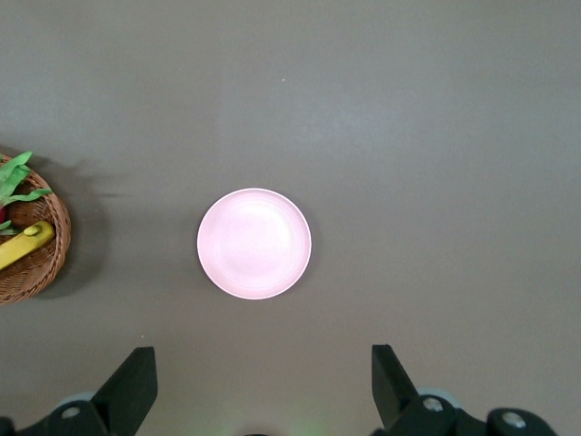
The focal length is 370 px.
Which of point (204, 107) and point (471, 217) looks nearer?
point (204, 107)

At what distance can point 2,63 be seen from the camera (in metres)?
0.599

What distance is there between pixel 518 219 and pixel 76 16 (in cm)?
83.9

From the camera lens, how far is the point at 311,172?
25.27 inches

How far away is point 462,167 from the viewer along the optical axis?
65.0cm

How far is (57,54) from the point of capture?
23.64 inches

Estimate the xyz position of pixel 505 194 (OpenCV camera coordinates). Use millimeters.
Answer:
(388, -42, 659)

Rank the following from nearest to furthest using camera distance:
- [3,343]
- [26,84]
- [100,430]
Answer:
[100,430] < [26,84] < [3,343]

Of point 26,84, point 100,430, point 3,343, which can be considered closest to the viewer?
point 100,430

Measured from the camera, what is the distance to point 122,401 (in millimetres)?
119

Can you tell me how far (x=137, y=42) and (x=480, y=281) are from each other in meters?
0.735

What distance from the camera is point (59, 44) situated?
1.963ft

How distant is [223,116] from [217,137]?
0.038 metres

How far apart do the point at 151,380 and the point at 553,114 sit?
0.759 m

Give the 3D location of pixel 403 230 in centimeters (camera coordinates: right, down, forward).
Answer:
(20.3, 2.3, 66.2)

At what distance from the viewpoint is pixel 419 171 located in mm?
648

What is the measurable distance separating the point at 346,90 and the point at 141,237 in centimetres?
43.9

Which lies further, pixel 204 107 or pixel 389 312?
pixel 389 312

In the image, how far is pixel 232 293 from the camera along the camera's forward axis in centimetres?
64.7

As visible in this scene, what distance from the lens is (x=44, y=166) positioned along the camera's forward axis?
625 millimetres

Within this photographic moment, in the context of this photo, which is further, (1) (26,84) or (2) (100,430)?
(1) (26,84)

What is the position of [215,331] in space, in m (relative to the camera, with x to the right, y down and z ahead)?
(-0.139, 0.210, 0.677)

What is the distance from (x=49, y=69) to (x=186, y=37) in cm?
23.4
